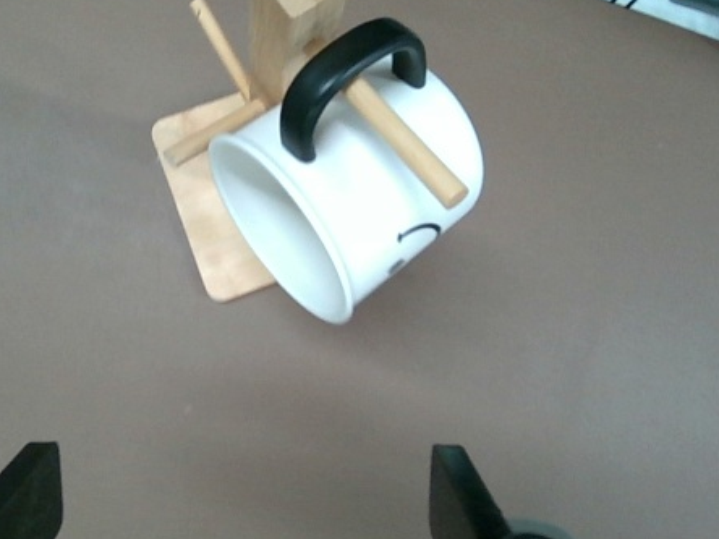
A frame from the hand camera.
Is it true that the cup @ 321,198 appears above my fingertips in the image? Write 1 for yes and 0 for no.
1.
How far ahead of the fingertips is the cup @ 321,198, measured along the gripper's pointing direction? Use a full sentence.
Counting only the direction the gripper points, the cup @ 321,198 is ahead of the jaw tips by 7.7 centimetres.
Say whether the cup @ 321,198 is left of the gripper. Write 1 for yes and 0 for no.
0
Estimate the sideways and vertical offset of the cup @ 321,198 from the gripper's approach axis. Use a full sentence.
To line the gripper up with the cup @ 321,198 in its own frame, it should move 2.4 centimetres right and 7.2 centimetres up.
